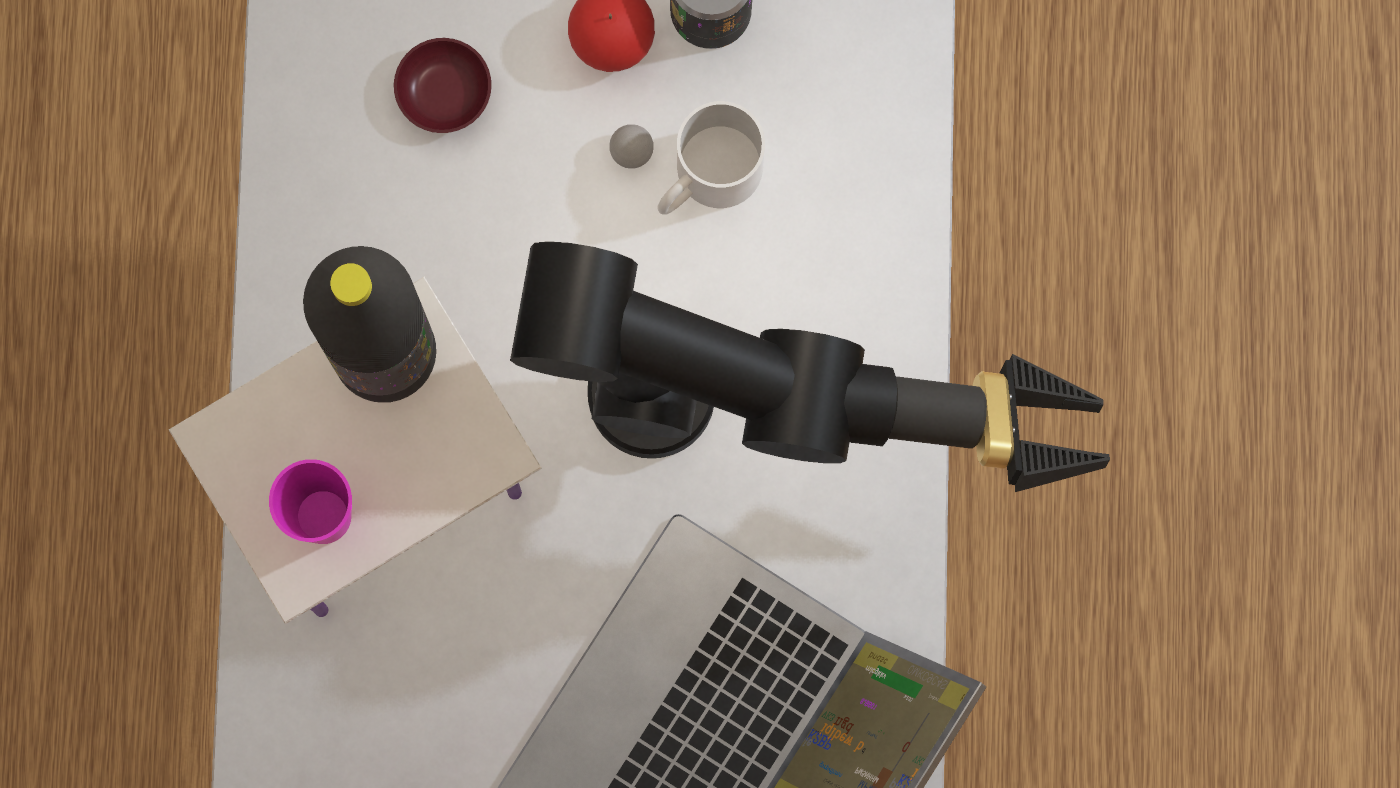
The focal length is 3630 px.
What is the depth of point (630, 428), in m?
3.133
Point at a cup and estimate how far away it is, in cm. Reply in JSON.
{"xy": [311, 502], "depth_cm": 303.2}
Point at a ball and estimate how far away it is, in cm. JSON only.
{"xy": [631, 146], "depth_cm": 323.9}
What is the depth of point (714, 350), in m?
2.899
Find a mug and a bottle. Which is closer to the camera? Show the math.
Mug: pixel (717, 157), depth ≈ 327.4 cm
Bottle: pixel (370, 323), depth ≈ 279.0 cm
Comparison: 279.0 < 327.4
Answer: bottle
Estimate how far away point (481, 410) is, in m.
3.049
